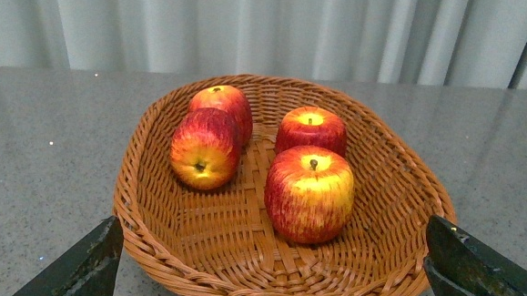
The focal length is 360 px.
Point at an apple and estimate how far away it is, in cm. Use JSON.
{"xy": [309, 190], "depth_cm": 25.3}
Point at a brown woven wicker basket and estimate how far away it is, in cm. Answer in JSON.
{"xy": [210, 247], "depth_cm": 27.6}
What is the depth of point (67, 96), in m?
0.552
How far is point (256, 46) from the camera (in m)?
0.642
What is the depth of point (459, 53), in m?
0.659
